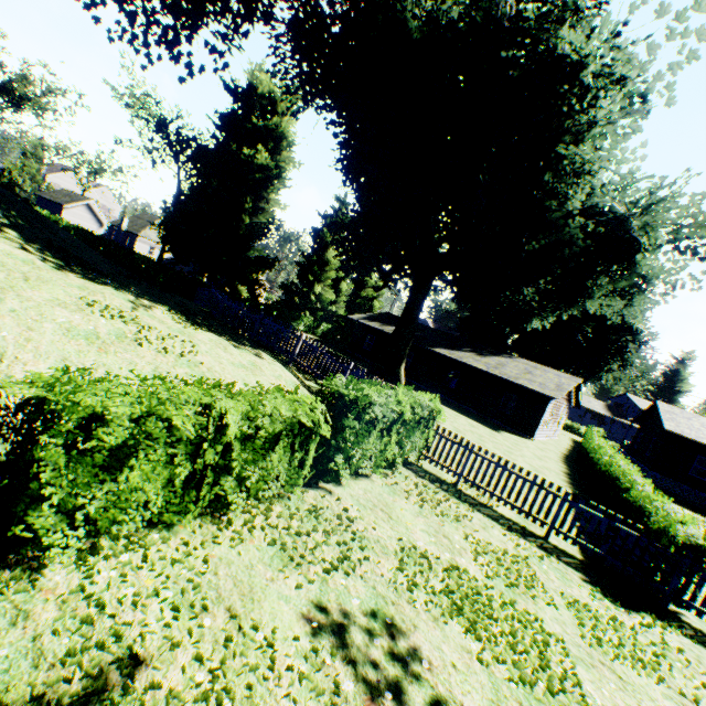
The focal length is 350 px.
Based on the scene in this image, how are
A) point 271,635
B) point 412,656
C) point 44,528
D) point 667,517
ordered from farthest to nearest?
1. point 667,517
2. point 412,656
3. point 271,635
4. point 44,528

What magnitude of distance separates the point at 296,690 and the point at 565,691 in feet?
11.9

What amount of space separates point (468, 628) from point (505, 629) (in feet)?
2.64

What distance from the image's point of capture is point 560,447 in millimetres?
29219

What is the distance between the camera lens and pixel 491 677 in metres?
4.32

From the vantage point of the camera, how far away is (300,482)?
633 cm

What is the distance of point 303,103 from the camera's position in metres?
17.6

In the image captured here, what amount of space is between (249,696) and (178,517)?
214 cm

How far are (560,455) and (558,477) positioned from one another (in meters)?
8.94

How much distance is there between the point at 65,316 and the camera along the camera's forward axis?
22.4 ft

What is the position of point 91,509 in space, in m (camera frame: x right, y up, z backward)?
(-2.65, -1.58, -3.57)

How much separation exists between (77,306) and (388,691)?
8.76 metres

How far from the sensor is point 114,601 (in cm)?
347

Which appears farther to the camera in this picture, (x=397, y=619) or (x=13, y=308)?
(x=13, y=308)

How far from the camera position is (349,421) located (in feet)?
23.3

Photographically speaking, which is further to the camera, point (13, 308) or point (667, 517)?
point (667, 517)

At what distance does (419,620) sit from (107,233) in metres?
76.2

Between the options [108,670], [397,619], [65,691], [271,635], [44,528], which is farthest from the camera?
[397,619]

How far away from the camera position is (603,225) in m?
19.7

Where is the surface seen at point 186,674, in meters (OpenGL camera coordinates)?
(-1.46, -2.83, -3.11)

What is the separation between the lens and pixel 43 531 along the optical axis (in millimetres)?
3357

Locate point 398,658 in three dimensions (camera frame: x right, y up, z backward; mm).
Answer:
(530, -3531, -4086)

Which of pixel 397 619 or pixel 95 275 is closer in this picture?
pixel 397 619
